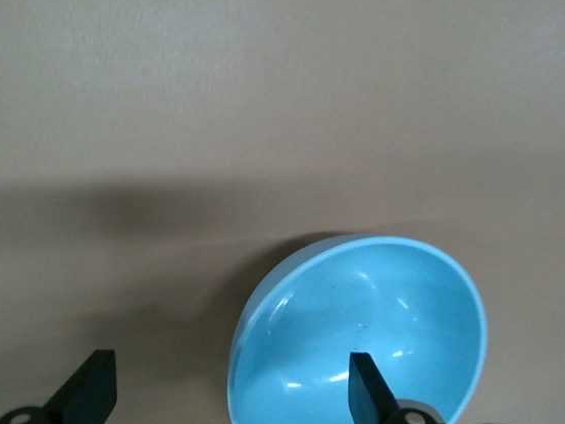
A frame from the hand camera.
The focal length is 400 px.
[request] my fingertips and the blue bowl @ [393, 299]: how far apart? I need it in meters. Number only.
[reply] 0.108
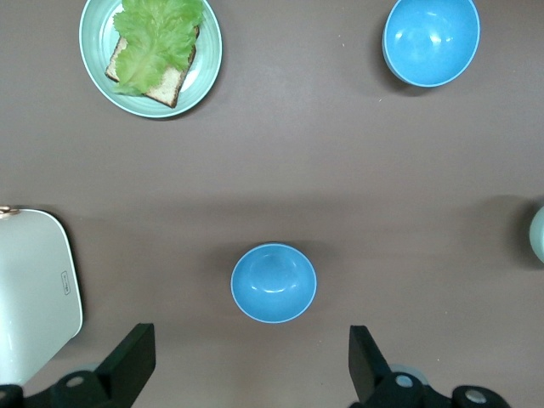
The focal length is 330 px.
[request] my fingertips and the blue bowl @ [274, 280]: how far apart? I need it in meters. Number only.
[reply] 0.401
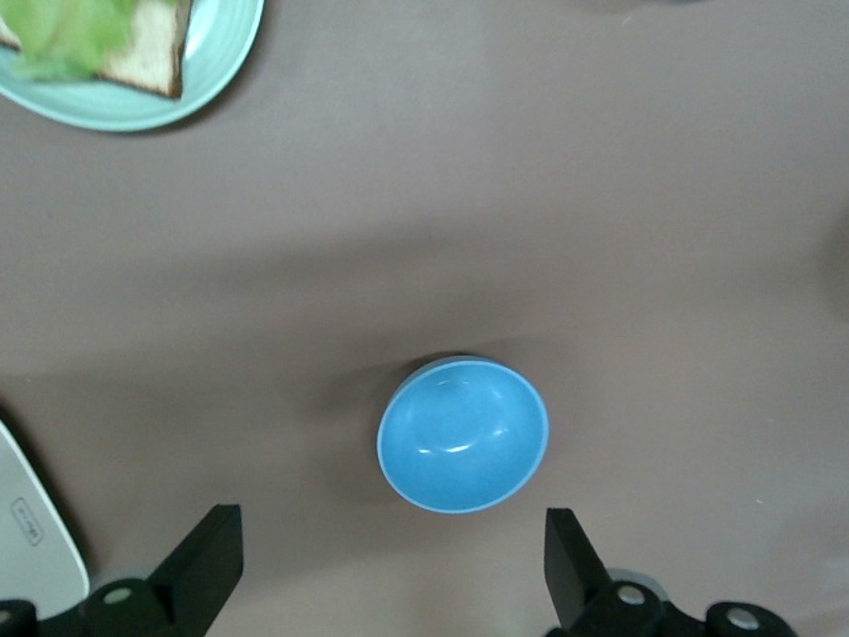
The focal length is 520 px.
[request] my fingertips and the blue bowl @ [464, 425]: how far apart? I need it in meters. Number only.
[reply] 0.281
